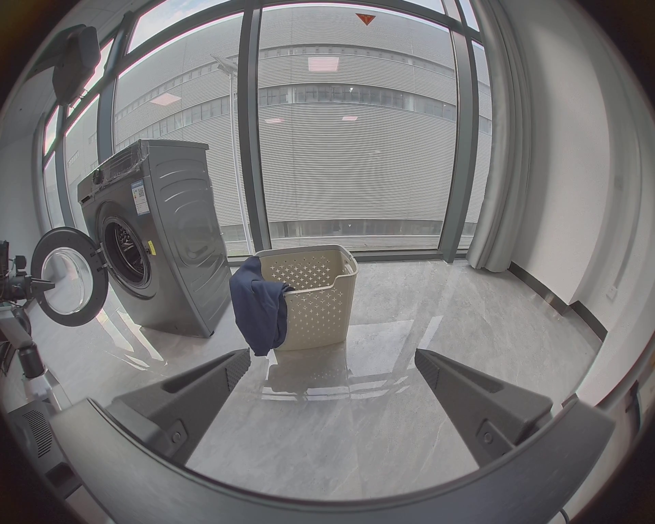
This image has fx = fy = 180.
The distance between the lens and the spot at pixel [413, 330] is 75.2 centimetres.
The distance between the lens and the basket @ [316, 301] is 55.9 centimetres.
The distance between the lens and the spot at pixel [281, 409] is 46.5 centimetres.
